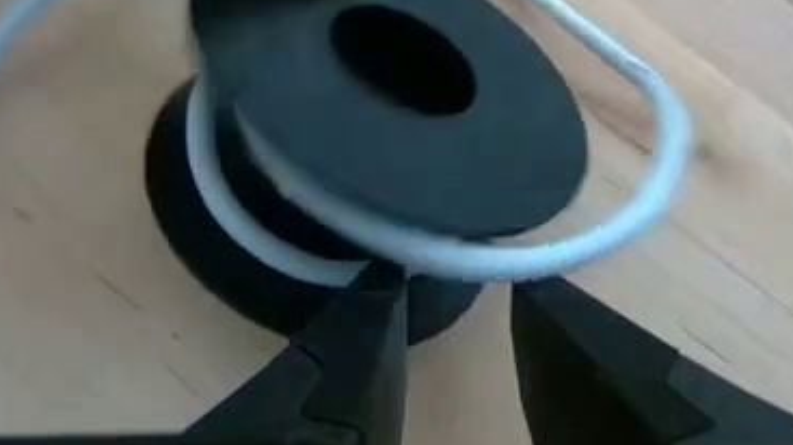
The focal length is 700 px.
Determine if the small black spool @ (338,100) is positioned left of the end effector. Yes.
